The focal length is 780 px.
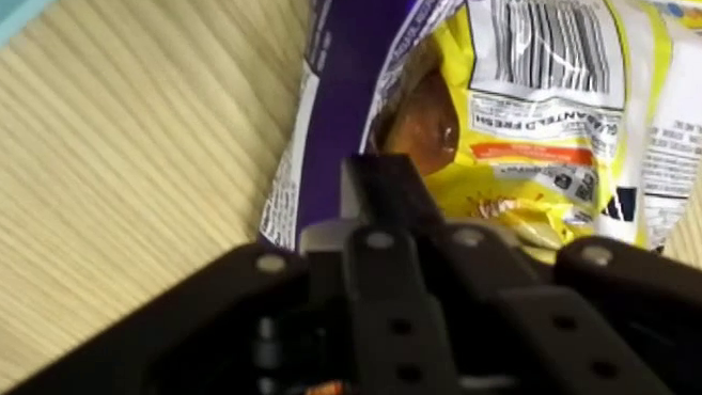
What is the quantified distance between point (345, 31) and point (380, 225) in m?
0.076

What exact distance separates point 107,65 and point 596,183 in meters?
0.135

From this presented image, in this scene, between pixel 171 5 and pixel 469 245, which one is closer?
pixel 469 245

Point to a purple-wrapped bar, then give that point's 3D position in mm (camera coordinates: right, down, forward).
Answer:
[355,26], at (1, -41, 185)

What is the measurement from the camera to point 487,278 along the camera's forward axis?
11.7 centimetres

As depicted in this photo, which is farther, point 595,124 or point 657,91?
point 657,91

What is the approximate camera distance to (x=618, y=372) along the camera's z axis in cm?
9.4

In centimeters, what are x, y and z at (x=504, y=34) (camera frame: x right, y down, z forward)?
(3.7, -4.0, 19.7)

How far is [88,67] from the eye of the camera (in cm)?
20.0

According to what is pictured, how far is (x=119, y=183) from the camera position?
23.0 centimetres

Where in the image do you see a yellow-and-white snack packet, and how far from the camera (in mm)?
(551, 98), 201 mm

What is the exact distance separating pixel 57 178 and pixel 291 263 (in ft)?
0.419

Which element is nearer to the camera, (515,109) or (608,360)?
(608,360)

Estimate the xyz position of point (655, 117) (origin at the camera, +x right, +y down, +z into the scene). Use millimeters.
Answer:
(84, -23, 232)

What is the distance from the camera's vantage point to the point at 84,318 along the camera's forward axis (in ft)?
0.869

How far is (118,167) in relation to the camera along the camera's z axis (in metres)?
0.226

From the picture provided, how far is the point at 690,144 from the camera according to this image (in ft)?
0.798

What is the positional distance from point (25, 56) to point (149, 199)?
0.211 ft

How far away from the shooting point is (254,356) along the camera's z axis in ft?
0.384
